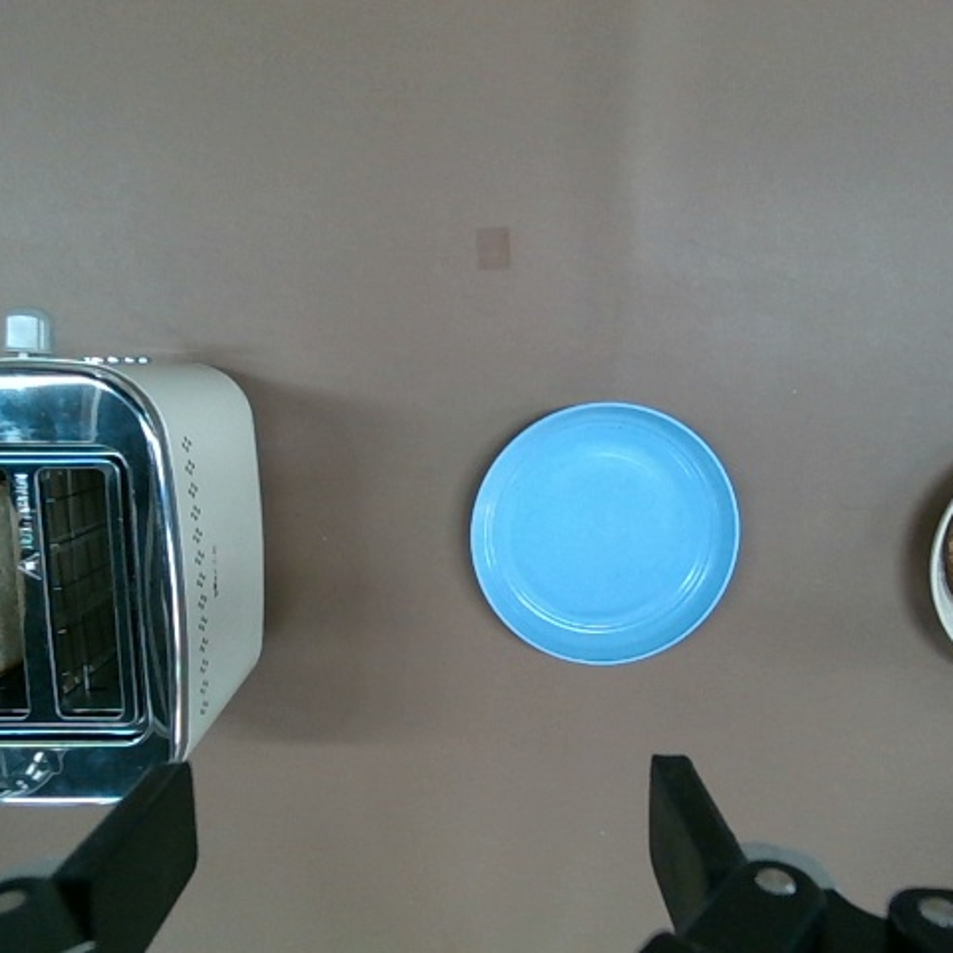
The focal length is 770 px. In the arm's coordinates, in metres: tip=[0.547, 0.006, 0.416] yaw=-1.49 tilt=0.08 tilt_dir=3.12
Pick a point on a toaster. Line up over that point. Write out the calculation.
Toaster: at (201, 537)
Spot straight below the gripper: (468, 471)
Gap right in the picture ≈ -0.153 m
Gap up in the picture ≈ -0.013 m
Picture right, in the arm's axes = (cos(yaw), sin(yaw)) = (cos(-1.49), sin(-1.49)) = (0.081, -0.997)
Picture up, in the arm's axes = (-sin(yaw), cos(yaw)) = (0.997, 0.081)
Move = gap right × picture right + gap up × picture up = -0.153 × (0.081, -0.997) + (-0.013) × (0.997, 0.081) = (-0.025, 0.151) m
Goal = tip + move = (0.547, 0.006) + (-0.025, 0.151) = (0.522, 0.157) m
Distance to move = √((-0.025)² + 0.151²) = 0.153 m
Lined up to begin with (within 0.02 m)? 0.153 ≥ 0.02, so no
